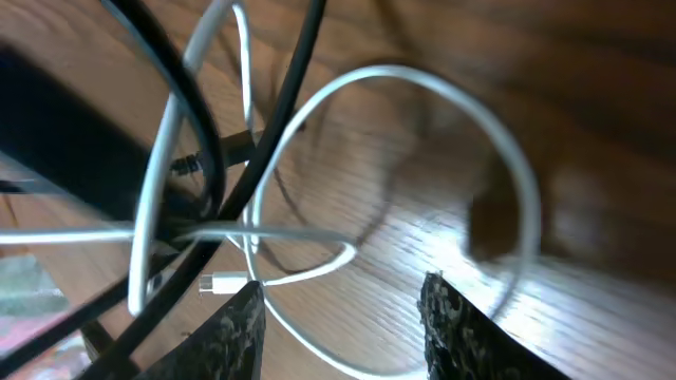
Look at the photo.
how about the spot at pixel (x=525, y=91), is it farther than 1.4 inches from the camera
Yes.

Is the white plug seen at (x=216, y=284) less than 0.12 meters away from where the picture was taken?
No.

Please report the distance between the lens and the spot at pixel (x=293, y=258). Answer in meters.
0.159 meters.

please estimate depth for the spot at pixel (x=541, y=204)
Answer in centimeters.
8.8 centimeters.

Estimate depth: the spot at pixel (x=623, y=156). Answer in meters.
0.075 meters.

